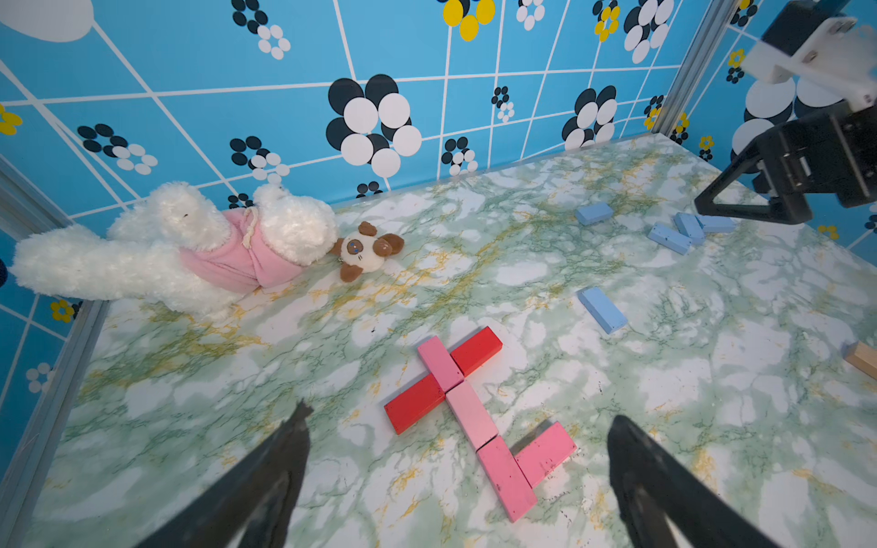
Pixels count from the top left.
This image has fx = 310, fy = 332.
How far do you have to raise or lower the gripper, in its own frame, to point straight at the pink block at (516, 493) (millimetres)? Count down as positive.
227
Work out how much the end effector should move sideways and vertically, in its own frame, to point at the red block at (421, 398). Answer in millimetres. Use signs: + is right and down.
[-34, 196]
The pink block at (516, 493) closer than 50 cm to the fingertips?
yes
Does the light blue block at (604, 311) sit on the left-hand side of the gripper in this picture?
no
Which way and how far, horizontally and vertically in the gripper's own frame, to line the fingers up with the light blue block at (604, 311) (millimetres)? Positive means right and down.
[204, 160]
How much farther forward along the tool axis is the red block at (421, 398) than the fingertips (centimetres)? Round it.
18
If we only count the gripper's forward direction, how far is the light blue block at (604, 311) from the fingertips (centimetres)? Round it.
28
